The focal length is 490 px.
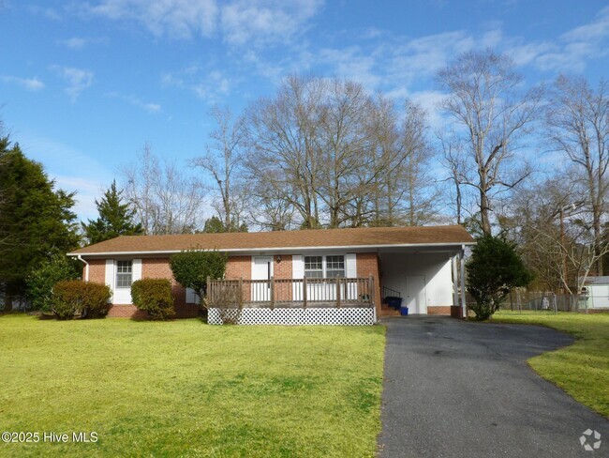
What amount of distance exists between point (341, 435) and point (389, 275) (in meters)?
19.6

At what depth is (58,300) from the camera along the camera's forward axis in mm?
19719

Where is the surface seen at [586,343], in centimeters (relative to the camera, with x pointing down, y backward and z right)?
(292, -1250, 718)

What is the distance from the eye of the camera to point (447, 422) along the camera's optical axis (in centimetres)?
575

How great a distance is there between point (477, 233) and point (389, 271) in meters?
23.1

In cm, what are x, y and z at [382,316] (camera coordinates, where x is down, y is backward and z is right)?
(377, -2117, 337)

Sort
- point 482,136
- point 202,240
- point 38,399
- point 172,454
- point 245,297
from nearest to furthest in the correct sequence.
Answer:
point 172,454, point 38,399, point 245,297, point 202,240, point 482,136

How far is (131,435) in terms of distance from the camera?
522 centimetres

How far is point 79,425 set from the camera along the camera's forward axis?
18.3 feet

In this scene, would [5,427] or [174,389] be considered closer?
[5,427]

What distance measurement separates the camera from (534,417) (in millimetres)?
5984

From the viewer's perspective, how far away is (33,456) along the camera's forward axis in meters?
4.71

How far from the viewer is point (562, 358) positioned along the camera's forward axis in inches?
397

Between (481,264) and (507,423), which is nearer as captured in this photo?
(507,423)

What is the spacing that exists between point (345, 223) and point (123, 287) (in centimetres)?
1711

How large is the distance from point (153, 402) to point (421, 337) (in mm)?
8792

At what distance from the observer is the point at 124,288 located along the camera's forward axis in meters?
22.4

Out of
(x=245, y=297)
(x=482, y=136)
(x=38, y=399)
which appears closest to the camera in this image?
(x=38, y=399)

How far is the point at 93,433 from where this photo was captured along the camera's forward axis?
17.4 ft

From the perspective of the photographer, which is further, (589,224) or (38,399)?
(589,224)

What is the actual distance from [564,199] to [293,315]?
2961 cm

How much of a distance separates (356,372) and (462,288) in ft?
39.3

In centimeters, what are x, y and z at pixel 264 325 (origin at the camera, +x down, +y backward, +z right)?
(336, -1723, -139)
